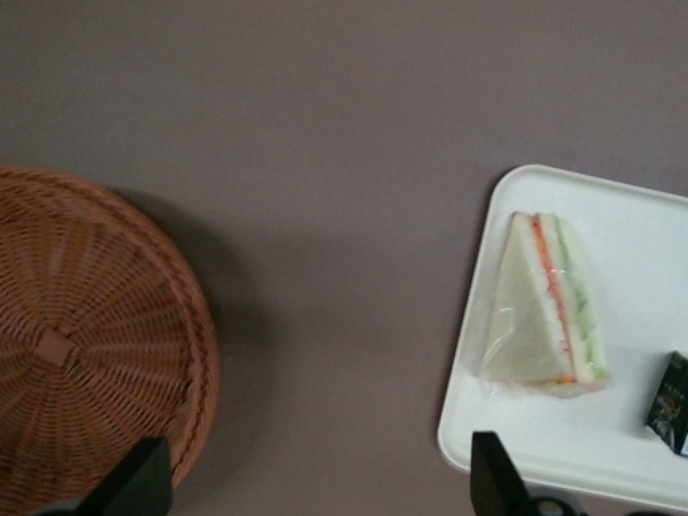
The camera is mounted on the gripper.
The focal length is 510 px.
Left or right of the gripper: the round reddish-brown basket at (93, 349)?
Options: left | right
left
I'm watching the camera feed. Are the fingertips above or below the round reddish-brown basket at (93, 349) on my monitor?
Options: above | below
below
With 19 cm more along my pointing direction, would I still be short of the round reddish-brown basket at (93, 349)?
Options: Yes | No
Yes
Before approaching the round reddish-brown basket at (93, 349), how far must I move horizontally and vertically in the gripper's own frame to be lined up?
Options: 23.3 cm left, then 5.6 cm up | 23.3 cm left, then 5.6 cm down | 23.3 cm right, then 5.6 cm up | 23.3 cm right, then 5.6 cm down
23.3 cm left, then 5.6 cm down
